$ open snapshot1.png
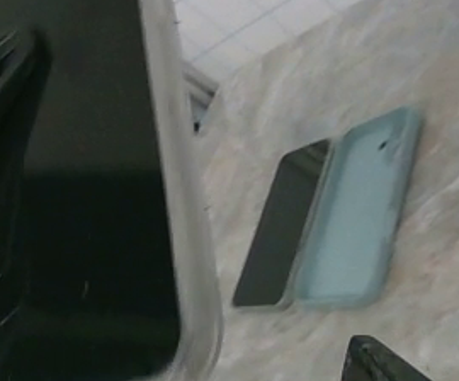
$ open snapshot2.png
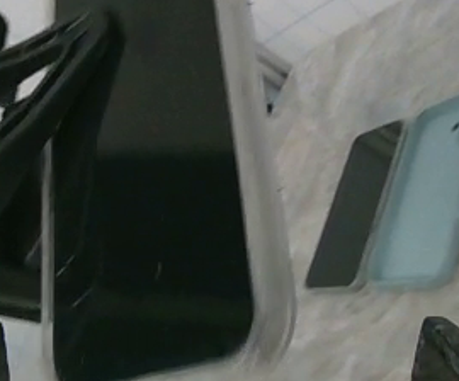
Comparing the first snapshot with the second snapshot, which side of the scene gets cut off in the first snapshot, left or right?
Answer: left
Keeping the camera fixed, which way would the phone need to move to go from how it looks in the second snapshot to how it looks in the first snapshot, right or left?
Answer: left
